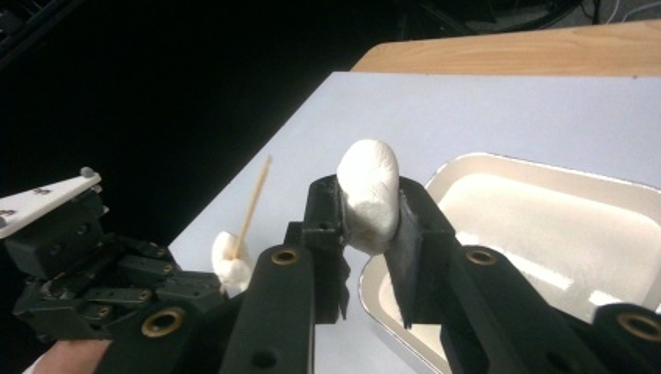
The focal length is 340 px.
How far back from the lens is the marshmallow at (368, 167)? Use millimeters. 101mm
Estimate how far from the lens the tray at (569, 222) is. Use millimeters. 212mm
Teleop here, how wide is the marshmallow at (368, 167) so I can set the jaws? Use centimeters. 1.6cm
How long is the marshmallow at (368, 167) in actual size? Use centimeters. 3.6cm
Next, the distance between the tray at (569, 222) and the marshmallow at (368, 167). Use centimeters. 18.1cm
